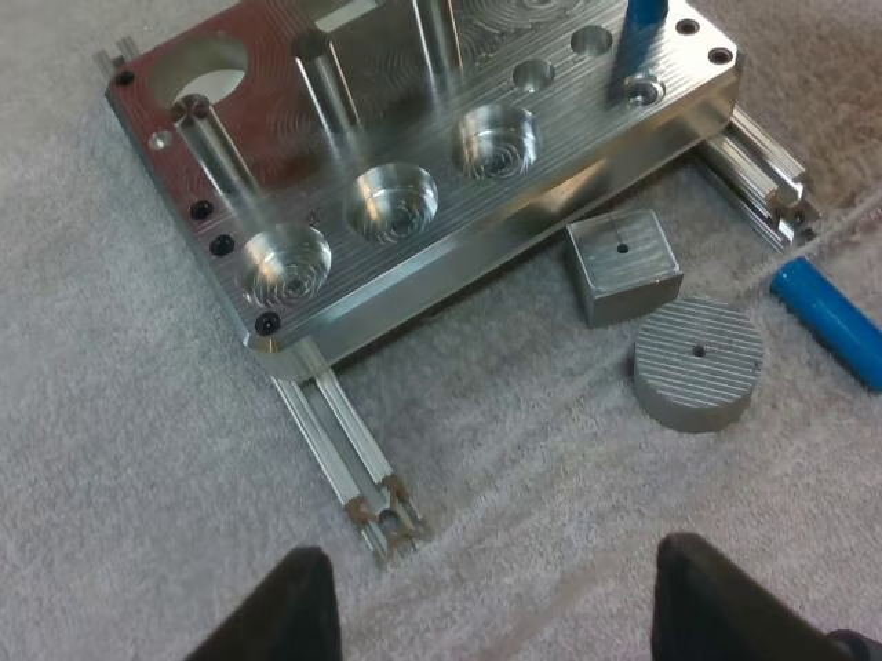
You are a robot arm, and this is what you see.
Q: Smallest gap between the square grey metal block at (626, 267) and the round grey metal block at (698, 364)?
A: Around 1.0 cm
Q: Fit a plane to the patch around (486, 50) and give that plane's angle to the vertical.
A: Around 89°
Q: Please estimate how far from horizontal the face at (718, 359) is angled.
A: Around 1°
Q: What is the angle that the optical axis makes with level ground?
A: Around 61°
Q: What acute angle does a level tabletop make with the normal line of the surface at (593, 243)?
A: Around 88°
